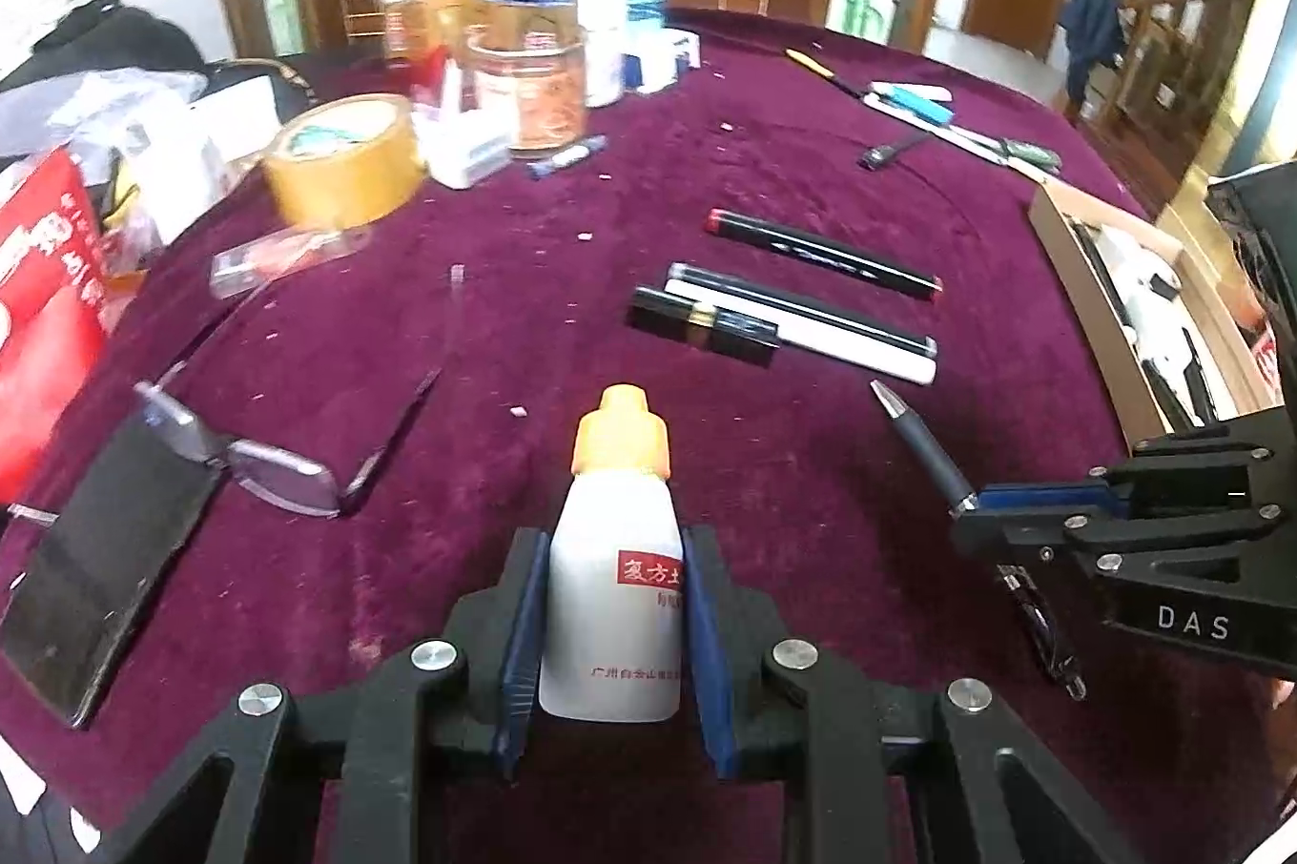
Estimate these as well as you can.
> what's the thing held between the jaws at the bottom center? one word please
bottle
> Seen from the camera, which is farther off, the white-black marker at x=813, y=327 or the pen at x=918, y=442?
white-black marker
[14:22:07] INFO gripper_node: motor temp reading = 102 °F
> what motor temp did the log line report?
102 °F
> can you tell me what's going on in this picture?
a gripper is holding a small white bottle with an orange-yellow cap over a table with a purple cloth, with pens, glasses, tape and other clutter around it.
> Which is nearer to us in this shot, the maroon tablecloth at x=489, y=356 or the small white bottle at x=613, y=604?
small white bottle
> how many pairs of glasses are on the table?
just one pair
